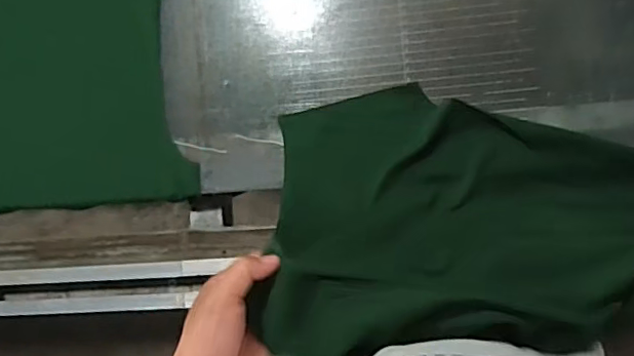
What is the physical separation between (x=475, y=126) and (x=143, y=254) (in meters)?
0.39

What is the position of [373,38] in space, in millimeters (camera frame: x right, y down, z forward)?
(61, -148, 608)

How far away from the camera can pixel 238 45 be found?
63.6cm

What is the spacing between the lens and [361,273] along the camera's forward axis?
0.51m

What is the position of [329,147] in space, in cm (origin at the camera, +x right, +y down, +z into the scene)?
(1.4, -3.3, 60.7)

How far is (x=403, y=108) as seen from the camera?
594mm

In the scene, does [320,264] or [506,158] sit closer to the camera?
[320,264]

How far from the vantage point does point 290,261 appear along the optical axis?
0.49 m

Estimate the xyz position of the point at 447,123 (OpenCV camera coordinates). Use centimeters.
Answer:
(13.3, -5.5, 57.7)

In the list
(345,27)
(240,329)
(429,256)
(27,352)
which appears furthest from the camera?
(27,352)

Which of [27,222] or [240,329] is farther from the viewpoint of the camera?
[27,222]

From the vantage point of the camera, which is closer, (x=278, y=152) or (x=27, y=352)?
(x=278, y=152)

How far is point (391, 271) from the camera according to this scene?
1.688ft

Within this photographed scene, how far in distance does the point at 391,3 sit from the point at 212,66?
20.7cm

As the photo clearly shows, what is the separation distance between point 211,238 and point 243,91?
6.58 inches

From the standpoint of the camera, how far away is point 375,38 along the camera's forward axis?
60.8 centimetres

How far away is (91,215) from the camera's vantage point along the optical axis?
1551mm

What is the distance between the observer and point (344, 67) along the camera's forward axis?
61.6cm

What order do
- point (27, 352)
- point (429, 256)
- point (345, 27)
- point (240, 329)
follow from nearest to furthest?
1. point (240, 329)
2. point (429, 256)
3. point (345, 27)
4. point (27, 352)

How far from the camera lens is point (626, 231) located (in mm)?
486

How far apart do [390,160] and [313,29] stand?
168 mm

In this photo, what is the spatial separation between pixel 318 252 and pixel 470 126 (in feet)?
0.68

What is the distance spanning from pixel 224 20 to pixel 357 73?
0.529 feet
